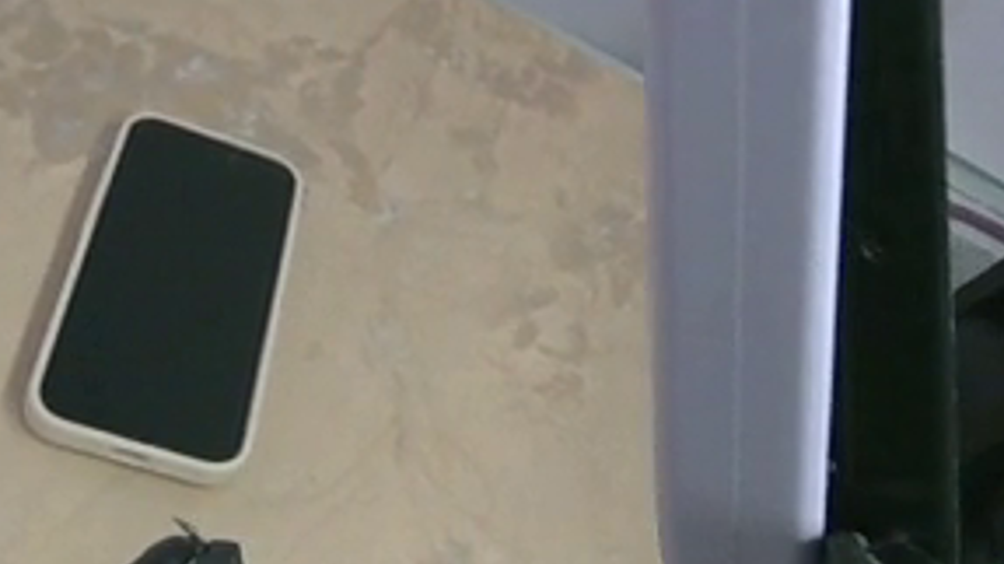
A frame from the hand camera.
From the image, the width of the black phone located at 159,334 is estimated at 7.2 centimeters.
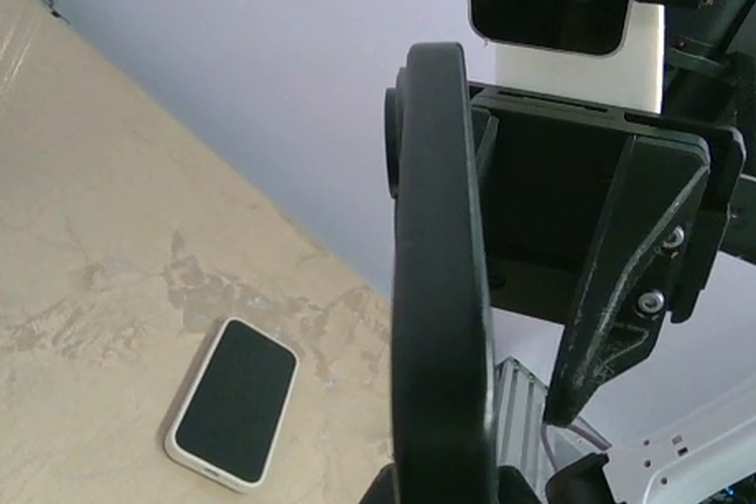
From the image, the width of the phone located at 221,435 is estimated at 7.4 centimeters.
